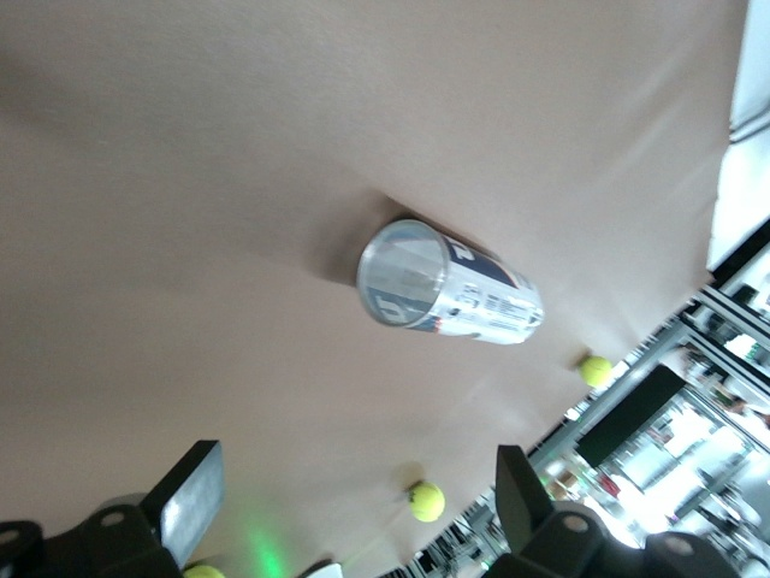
In end-effector coordinates, the vertical delta from the gripper's pointing axis to the can at (448,293) is 4.9 cm up.
The can at (448,293) lies to the gripper's right.
Measured from the camera, the can at (448,293) is 31.4 cm away.
